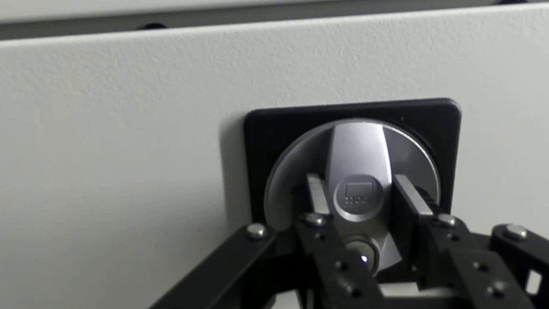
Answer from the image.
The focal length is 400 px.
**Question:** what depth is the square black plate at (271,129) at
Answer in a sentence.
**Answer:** The depth at the square black plate at (271,129) is 15.5 cm.

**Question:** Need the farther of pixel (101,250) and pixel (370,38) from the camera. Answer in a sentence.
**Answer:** Between pixel (101,250) and pixel (370,38), the greater distance from the camera belongs to pixel (101,250).

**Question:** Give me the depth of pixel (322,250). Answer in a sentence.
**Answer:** From the lens, pixel (322,250) is about 10.5 cm away.

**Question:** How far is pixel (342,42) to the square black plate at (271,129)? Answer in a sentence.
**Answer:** The estimated distance from the square black plate at (271,129) to pixel (342,42) is 4.2 cm.

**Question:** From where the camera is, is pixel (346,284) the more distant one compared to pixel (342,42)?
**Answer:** no

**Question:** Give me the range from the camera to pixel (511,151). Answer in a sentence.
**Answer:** The range from the camera to pixel (511,151) is 16.2 cm.

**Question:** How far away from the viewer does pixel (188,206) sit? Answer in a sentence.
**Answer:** The range from the camera to pixel (188,206) is 17.0 cm.

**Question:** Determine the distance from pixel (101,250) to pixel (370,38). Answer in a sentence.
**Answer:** The 3D distance between pixel (101,250) and pixel (370,38) comes to 14.5 cm.

